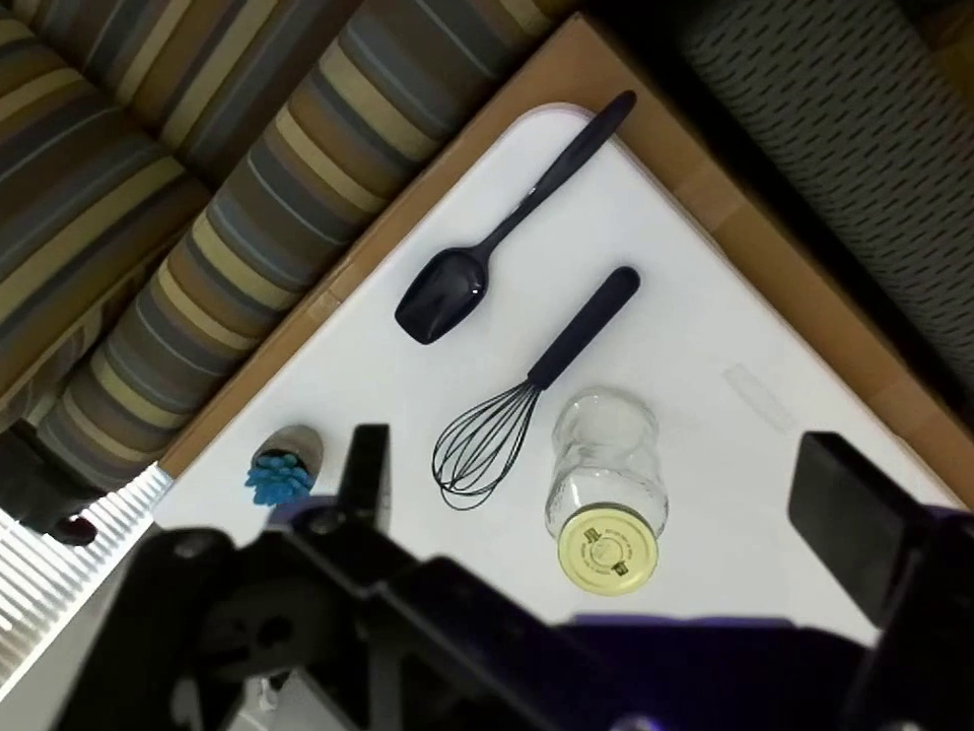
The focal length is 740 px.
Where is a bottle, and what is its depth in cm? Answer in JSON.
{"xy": [606, 506], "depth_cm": 50.7}
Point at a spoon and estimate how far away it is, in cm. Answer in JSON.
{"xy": [447, 287], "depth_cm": 60.9}
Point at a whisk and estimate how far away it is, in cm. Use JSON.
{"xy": [480, 443], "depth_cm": 68.9}
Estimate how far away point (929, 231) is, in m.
0.609
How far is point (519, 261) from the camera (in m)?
0.616
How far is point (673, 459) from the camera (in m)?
0.669
